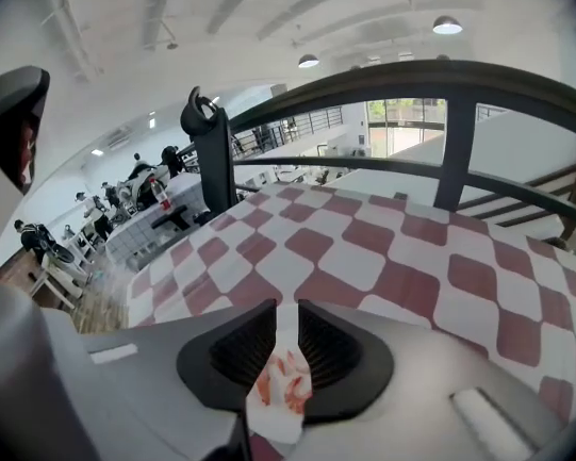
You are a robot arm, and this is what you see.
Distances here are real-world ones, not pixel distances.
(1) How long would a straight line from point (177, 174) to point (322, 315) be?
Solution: 251.9 cm
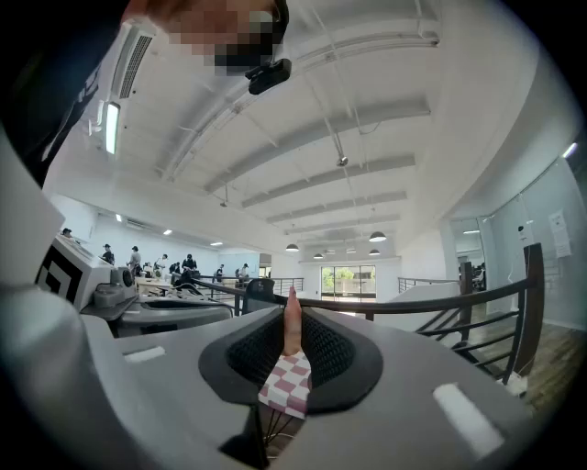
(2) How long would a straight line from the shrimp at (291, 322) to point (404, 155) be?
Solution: 391.2 cm
